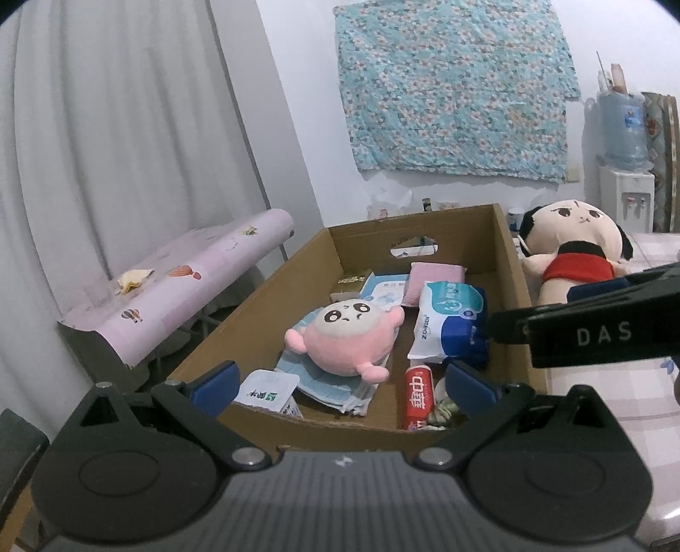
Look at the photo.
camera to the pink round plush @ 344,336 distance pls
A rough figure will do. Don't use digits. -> Twelve inches.
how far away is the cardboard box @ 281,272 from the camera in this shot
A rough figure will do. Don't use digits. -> Sixteen inches.
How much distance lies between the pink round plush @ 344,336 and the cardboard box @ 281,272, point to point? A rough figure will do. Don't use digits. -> Five inches.
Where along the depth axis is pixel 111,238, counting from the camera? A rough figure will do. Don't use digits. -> Forty inches.
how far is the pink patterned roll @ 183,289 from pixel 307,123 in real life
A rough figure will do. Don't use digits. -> Forty-two inches.
